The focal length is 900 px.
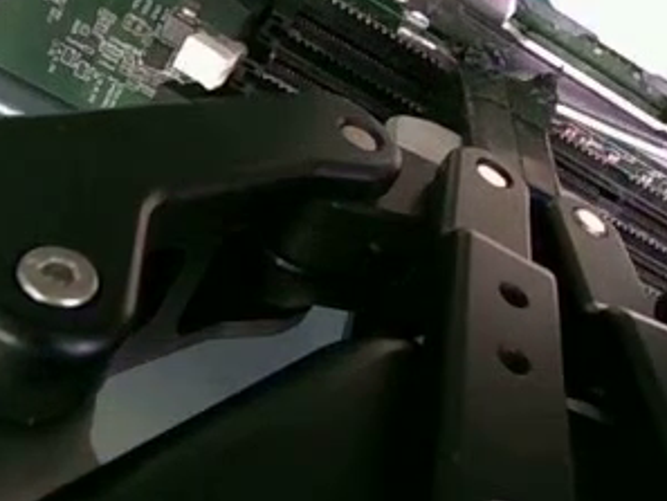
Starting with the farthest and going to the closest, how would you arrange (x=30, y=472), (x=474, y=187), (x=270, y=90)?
(x=270, y=90) → (x=474, y=187) → (x=30, y=472)

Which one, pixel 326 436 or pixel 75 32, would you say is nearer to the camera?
pixel 326 436

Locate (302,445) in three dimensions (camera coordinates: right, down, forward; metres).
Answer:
(-0.002, 0.016, 0.074)

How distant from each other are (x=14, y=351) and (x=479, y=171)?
0.066 m

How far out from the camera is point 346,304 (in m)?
0.113

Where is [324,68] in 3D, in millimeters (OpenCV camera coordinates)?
(-1, -32, 154)

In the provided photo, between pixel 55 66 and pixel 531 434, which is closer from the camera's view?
pixel 531 434

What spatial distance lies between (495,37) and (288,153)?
0.062m

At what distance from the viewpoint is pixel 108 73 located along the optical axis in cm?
16.7

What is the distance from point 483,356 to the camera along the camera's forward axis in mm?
81

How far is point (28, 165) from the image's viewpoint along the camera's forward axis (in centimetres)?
8.4

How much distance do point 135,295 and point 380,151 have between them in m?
0.044

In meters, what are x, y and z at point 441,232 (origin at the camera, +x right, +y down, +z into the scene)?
(0.012, -0.002, 0.102)

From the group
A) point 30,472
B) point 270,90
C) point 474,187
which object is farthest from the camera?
point 270,90

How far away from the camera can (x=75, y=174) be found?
3.37 inches

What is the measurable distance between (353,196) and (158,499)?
52 millimetres

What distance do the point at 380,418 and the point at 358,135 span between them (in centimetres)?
4.3

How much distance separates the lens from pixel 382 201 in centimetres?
11.1

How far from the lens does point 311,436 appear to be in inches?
2.97

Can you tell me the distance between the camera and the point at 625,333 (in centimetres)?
9.6

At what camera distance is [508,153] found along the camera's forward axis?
13.1 cm

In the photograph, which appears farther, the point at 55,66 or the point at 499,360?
the point at 55,66
